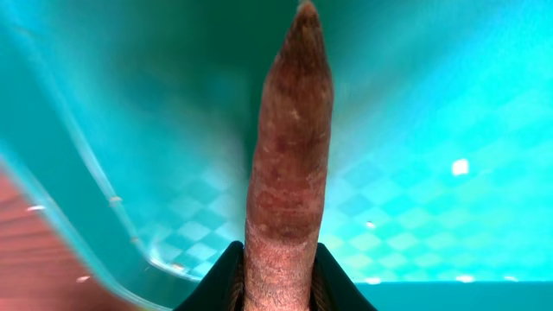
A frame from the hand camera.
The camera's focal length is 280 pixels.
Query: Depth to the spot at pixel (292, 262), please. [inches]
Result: Maybe 3.0 inches.
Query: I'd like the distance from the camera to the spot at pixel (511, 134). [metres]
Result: Approximately 0.093 metres.
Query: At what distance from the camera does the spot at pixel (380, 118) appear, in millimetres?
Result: Close to 91 millimetres.
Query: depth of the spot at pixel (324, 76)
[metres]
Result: Looks like 0.066 metres.
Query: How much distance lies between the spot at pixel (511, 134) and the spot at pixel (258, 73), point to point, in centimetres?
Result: 8.7 centimetres
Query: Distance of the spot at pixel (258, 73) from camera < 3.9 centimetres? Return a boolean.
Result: false
